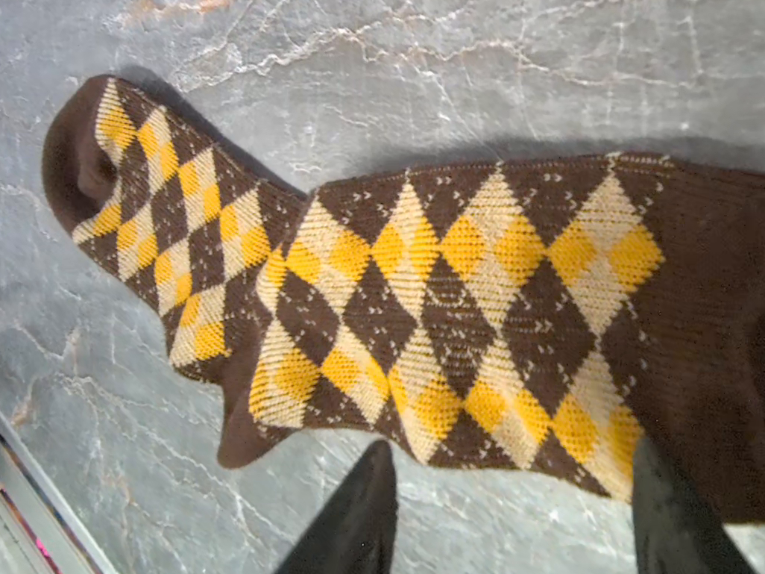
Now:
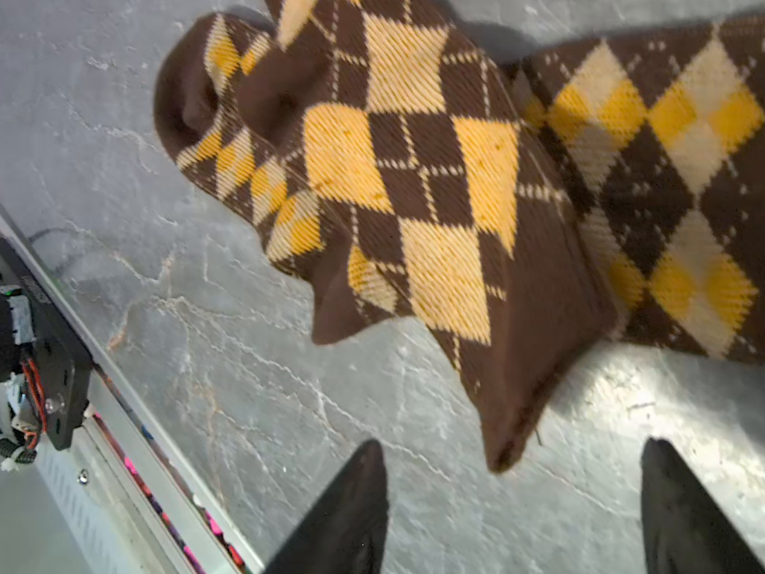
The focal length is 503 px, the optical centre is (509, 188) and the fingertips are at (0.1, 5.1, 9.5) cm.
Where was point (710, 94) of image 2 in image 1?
[609, 231]
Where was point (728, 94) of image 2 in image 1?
[626, 232]
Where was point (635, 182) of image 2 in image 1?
[536, 319]
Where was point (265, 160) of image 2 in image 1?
[168, 246]
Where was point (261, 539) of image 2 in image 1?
out of view
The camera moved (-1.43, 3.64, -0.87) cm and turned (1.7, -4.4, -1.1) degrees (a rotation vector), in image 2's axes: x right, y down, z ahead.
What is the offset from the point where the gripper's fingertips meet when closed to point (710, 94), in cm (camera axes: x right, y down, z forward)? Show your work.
In image 1: (609, 231)
Lens distortion: small
Corrected for the turn = (609, 231) rotated by (-1.7, 4.4, 1.1) degrees = (649, 249)
Shift in y = 249 - 94 = 155 px
Pixels from centre = 249 - 188 = 61 px
Depth = (focal length × move down - pixels from centre × move ahead) / shift = (503 × 3.64 - 61 × (-0.87)) / 155 = (1830.92 - (-53.07)) / 155 = 1883.99 / 155 = 12.2 cm
Right of the camera ≈ 4.8 cm
Down from the camera ≈ -2.1 cm
From the fingertips = (right, down, depth) - fingertips = (4.8, -2.1, 12.2) - (0.1, 5.1, 9.5) = (4.7, -7.2, 2.7) cm
Between the fingers? no
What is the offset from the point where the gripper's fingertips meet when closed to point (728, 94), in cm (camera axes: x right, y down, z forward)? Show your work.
In image 1: (626, 232)
Lens distortion: small
Corrected for the turn = (626, 232) rotated by (-1.7, 4.4, 1.1) degrees = (667, 251)
Shift in y = 251 - 94 = 157 px
Pixels from centre = 251 - 188 = 63 px
Depth = (focal length × move down - pixels from centre × move ahead) / shift = (503 × 3.64 - 63 × (-0.87)) / 157 = (1830.92 - (-54.81)) / 157 = 1885.73 / 157 = 12.0 cm
Right of the camera = (x - centre x) × depth / focal length = (728 - 509) × 12.0 / 503 = 5.2 cm
Down from the camera = (y - centre y) × depth / focal length = (94 - 188) × 12.0 / 503 = -2.2 cm
From the fingertips = (right, down, depth) - fingertips = (5.2, -2.2, 12.0) - (0.1, 5.1, 9.5) = (5.1, -7.3, 2.5) cm
Between the fingers? no
